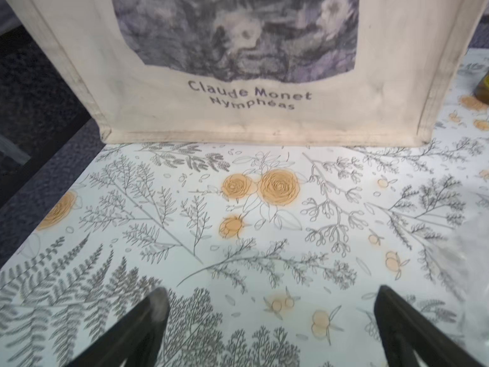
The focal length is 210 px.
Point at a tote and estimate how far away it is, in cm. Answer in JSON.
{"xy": [285, 66], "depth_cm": 14.4}
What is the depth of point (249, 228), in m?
0.18
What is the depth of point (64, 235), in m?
0.19
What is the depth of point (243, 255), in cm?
16.8
